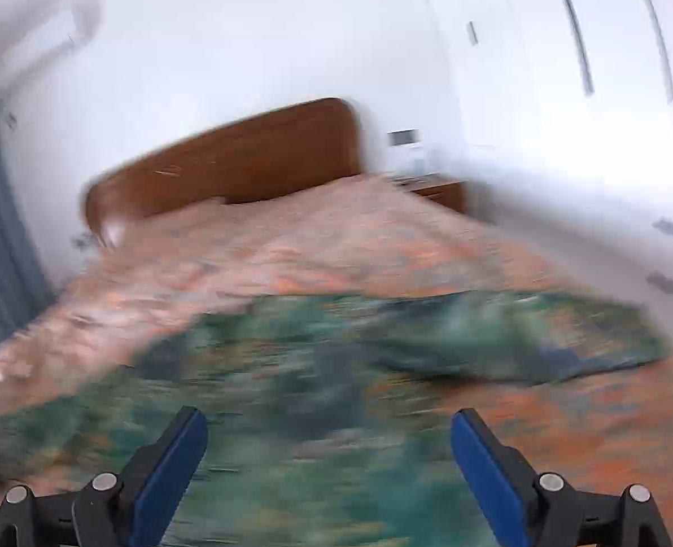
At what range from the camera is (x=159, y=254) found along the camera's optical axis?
1455 millimetres

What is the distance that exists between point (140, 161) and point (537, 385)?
2.178 meters

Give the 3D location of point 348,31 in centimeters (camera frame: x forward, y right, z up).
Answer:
(181.4, 9.1, 157.2)

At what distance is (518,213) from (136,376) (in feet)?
6.714

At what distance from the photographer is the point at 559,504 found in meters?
0.052

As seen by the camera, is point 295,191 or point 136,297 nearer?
point 136,297

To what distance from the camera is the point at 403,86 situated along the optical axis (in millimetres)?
2022

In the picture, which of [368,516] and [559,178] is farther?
[559,178]

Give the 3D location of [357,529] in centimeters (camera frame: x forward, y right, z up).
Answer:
(23.4, 2.0, -21.7)

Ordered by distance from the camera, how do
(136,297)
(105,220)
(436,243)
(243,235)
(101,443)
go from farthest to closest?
(105,220), (243,235), (136,297), (436,243), (101,443)

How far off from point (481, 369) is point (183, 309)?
71.0cm

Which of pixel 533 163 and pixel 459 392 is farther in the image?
pixel 533 163

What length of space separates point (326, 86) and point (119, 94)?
4.314 feet

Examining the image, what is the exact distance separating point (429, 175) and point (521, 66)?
988 millimetres

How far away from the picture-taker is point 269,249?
43.94 inches

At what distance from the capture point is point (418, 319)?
17.76 inches

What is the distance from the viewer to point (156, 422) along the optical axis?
418 millimetres

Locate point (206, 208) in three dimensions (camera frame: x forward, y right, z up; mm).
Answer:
(1764, -706, 369)

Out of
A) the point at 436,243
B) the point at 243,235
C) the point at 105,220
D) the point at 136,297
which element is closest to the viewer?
the point at 436,243

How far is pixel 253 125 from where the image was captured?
73.58 inches

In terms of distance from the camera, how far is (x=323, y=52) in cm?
184.0

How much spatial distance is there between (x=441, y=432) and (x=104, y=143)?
2.336 meters

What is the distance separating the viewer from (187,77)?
1.714 metres
